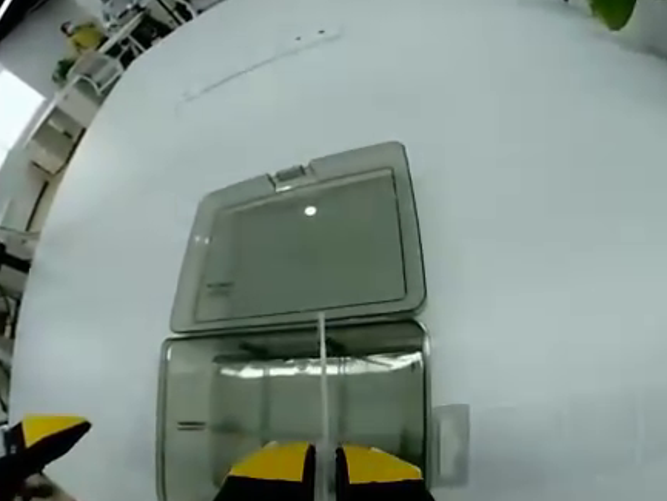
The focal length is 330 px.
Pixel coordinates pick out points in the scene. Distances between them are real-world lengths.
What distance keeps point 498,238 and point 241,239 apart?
174 mm

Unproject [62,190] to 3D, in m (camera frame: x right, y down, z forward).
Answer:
(-0.647, -0.177, 0.580)

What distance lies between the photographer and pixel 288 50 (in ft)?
1.270

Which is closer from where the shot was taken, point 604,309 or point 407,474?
point 407,474

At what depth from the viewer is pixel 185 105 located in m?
0.432

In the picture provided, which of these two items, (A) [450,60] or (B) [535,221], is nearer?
(B) [535,221]

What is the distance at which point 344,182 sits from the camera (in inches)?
8.56

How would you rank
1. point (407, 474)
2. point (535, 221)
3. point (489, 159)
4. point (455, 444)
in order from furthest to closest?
point (489, 159)
point (535, 221)
point (455, 444)
point (407, 474)

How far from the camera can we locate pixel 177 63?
56.9 centimetres

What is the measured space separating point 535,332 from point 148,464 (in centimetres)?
31.3

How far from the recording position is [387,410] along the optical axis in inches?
6.52

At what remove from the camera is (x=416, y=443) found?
152mm

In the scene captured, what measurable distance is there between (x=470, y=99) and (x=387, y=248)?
169 mm

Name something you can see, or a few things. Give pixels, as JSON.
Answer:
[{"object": "clear divider", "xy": [322, 384]}]

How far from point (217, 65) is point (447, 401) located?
0.558 meters

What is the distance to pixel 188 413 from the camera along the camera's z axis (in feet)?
0.609

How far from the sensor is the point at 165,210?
0.325m

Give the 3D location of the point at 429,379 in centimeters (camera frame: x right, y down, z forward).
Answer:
(4.1, 5.4, 12.7)
